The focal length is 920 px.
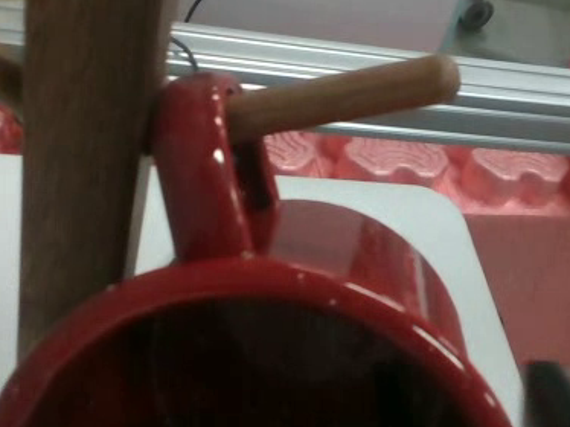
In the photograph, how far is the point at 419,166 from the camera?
39.60 inches

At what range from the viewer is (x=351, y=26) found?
40.52 inches

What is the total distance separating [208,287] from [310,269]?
17 millimetres

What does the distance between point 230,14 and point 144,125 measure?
841 millimetres

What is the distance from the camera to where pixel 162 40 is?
0.163m

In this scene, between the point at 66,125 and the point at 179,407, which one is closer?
the point at 66,125

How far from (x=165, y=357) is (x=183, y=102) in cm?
7.4

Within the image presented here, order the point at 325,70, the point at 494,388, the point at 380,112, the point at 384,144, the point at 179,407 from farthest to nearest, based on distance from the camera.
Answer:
the point at 384,144
the point at 325,70
the point at 494,388
the point at 179,407
the point at 380,112

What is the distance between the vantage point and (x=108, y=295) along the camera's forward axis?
6.23 inches

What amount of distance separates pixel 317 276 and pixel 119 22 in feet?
0.176

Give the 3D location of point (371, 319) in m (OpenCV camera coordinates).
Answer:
(0.014, 0.018, 0.152)

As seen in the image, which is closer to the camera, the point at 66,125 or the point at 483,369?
the point at 66,125

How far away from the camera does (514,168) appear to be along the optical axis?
1.030 m

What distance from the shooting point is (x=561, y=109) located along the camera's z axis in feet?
2.748

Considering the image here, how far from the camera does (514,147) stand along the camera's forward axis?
0.868m

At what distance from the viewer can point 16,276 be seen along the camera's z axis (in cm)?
51.0

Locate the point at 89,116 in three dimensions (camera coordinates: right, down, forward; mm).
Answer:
(-35, -18, 170)

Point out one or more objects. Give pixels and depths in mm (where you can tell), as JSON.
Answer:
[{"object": "post", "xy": [87, 105], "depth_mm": 168}, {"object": "wooden peg", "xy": [352, 95], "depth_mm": 174}, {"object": "mug", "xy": [331, 336]}, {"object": "handle", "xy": [201, 174], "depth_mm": 166}]
